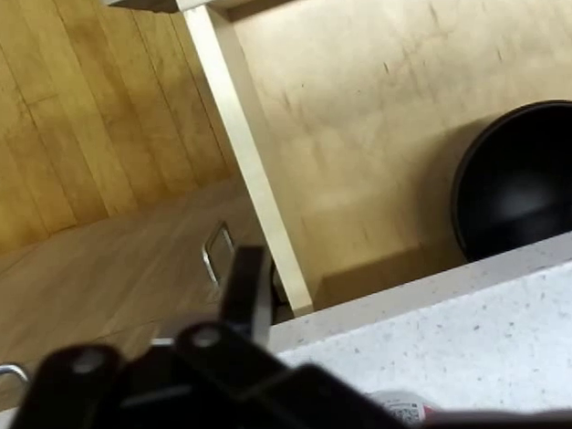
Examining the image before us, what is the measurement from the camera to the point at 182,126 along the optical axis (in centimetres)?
116.1

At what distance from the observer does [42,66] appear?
1.159m

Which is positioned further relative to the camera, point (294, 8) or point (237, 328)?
point (294, 8)

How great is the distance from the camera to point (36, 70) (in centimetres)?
116.2

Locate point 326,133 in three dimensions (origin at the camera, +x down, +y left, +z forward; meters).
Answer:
(-0.054, -0.027, 0.446)

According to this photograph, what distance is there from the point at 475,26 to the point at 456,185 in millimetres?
114

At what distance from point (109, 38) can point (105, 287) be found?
0.591m

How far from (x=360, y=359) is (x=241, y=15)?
23.5 centimetres

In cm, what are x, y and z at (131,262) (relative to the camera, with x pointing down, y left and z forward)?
(5.4, 17.3, 76.6)

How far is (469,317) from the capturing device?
0.315 metres

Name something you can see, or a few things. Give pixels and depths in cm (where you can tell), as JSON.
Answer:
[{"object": "silver can", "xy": [404, 406]}, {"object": "black bowl", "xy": [554, 178], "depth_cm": 41.0}, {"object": "pulled-out drawer", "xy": [362, 91], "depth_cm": 43.7}]

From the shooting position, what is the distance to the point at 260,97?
0.444 m

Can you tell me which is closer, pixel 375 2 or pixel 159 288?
pixel 375 2

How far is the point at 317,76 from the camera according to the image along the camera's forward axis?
1.435ft

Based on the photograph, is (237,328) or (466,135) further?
(466,135)

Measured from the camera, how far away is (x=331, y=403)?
0.302ft

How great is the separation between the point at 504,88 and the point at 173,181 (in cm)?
82.2

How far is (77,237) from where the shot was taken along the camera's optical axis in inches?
42.65
